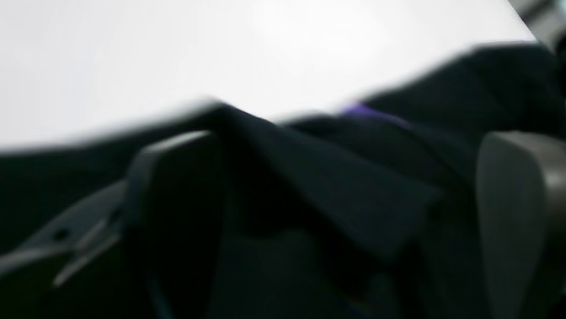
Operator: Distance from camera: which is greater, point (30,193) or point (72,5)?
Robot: point (72,5)
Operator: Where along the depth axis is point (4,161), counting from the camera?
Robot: 0.218 m
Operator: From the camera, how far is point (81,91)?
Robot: 0.242 m
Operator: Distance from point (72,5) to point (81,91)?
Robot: 0.051 m
